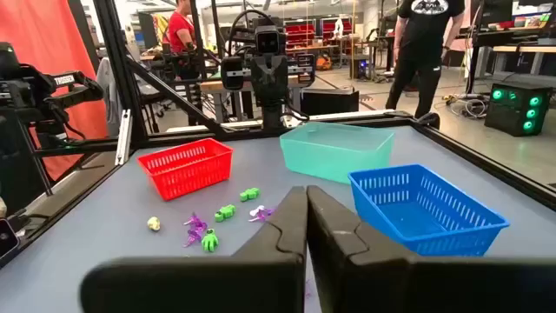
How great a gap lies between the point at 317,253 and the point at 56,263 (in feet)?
1.279

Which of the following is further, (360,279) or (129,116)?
(129,116)

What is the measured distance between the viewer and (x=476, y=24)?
10.694 ft

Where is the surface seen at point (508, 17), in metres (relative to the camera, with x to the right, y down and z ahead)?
(2.608, -1.543, 3.160)

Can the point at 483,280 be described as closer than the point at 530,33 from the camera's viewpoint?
Yes

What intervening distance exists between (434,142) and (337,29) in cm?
382.2

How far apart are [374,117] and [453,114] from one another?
3212 millimetres

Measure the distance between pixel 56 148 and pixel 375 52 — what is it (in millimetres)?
4109

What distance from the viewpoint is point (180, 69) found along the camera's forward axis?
7.716 ft

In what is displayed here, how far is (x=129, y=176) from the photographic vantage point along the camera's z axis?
57.5cm

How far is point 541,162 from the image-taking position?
2.156 m

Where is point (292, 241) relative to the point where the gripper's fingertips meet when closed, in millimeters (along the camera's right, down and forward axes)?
(-7, 1, -45)

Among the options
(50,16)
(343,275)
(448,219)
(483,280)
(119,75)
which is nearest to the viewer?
(483,280)

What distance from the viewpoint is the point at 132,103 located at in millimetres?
716

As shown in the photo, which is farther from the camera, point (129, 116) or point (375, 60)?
point (375, 60)

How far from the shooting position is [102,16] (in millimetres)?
644

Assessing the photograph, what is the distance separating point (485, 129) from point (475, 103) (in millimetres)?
584

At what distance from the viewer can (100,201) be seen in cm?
48.4

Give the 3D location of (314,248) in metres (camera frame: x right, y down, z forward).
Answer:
(0.012, 0.029, 0.087)

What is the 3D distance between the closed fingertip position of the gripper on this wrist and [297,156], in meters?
0.424

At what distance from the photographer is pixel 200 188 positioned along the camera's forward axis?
503 mm

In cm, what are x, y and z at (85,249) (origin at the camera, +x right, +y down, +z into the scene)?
(-24.6, 12.1, 36.1)

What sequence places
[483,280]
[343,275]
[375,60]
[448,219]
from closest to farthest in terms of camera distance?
[483,280], [343,275], [448,219], [375,60]

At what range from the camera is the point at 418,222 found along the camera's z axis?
369 mm

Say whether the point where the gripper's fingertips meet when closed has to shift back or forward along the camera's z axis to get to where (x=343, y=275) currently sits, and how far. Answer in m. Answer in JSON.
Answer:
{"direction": "back", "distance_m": 0.046}

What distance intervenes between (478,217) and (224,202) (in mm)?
338

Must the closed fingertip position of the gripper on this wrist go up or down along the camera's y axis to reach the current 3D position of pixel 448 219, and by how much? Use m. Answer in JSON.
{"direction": "down", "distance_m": 0.062}
